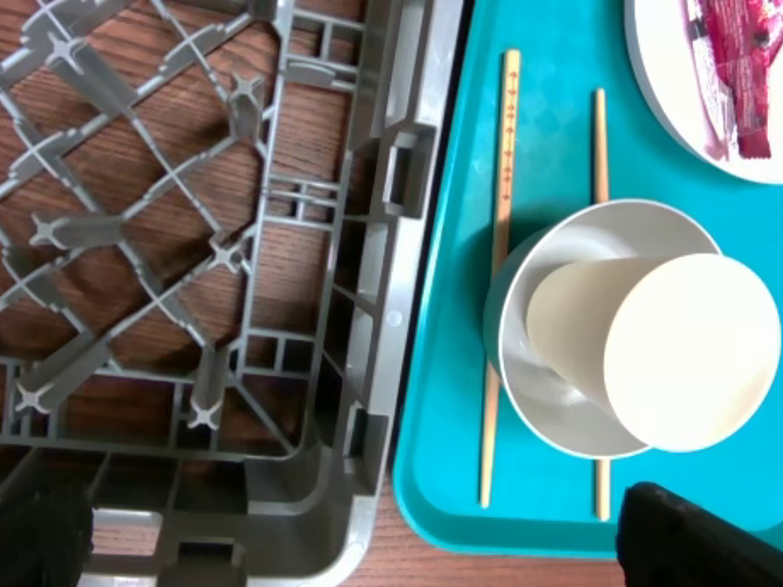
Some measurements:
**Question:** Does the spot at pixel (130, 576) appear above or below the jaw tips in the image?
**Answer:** Below

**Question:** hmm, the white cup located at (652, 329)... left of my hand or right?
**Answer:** Right

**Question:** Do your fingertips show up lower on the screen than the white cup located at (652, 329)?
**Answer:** Yes

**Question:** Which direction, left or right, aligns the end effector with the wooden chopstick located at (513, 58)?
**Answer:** Right

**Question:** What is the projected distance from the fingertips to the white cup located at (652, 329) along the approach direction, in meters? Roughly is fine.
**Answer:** About 0.11 m

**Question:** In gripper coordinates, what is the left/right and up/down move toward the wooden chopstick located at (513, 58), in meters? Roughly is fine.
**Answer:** 0.08 m right; 0.06 m up

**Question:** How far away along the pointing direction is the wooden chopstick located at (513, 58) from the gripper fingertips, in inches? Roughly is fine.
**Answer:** About 9 in

